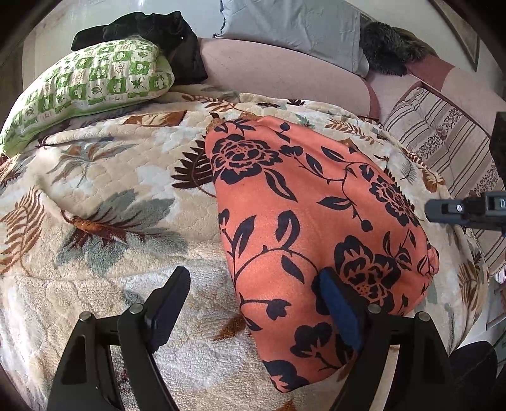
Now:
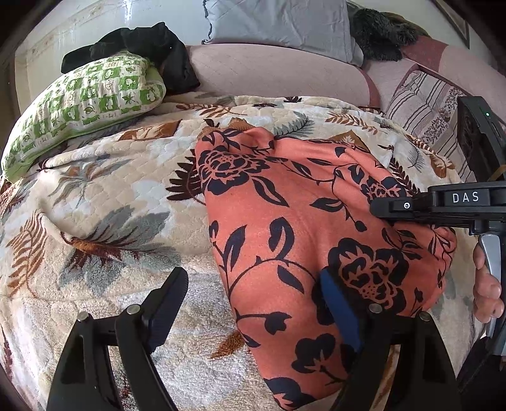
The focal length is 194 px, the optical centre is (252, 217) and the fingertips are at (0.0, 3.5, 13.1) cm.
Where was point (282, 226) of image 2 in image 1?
[289, 218]
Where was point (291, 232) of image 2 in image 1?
[297, 225]
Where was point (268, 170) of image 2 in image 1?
[280, 164]
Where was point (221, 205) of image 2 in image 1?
[233, 195]
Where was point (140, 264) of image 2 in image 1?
[146, 247]
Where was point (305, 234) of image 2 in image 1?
[311, 228]
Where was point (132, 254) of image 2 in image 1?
[139, 237]
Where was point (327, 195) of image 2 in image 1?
[335, 194]
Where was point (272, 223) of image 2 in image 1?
[280, 215]
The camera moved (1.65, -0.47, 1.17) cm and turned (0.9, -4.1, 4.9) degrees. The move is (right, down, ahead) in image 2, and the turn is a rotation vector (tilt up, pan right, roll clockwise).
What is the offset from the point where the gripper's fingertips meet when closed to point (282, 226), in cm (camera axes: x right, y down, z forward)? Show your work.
Same point in image 1: (289, 218)
Lens distortion: small
Without the rotation = (289, 218) rotated by (-0.9, 4.1, -4.9) degrees = (304, 217)
Parallax in x = 304 − 282 = 22 px
Pixels from centre = 304 − 252 = 52 px
Depth = (focal length × move right − pixels from centre × move ahead) ÷ parallax = (194 × 1.65 − 52 × 1.17) ÷ 22 = (320.1 − 60.84) ÷ 22 = 259.26 ÷ 22 = 11.8 cm
Right of the camera = (x − centre x) × depth ÷ focal length = (282 − 252) × 11.8 ÷ 194 = 1.8 cm
Down from the camera = (y − centre y) × depth ÷ focal length = (226 − 217) × 11.8 ÷ 194 = 0.5 cm
From the fingertips = (right, down, depth) − fingertips = (1.8, 0.5, 11.8) − (0.0, 3.5, 13.1) = (1.8, -3.0, -1.3) cm
Would the fingertips close on that exact spot? no
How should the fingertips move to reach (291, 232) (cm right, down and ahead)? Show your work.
Same point in image 1: (297, 225)
Lens distortion: small
Without the rotation = (297, 225) rotated by (-0.9, 4.1, -4.9) degrees = (313, 224)
Parallax in x = 313 − 291 = 22 px
Pixels from centre = 313 − 252 = 61 px
Depth = (focal length × move right − pixels from centre × move ahead) ÷ parallax = (194 × 1.65 − 61 × 1.17) ÷ 22 = (320.1 − 71.37) ÷ 22 = 248.73 ÷ 22 = 11.3 cm
Right of the camera = (x − centre x) × depth ÷ focal length = (291 − 252) × 11.3 ÷ 194 = 2.3 cm
Down from the camera = (y − centre y) × depth ÷ focal length = (232 − 217) × 11.3 ÷ 194 = 0.9 cm
From the fingertips = (right, down, depth) − fingertips = (2.3, 0.9, 11.3) − (0.0, 3.5, 13.1) = (2.3, -2.6, -1.8) cm
Would the fingertips close on that exact spot? no
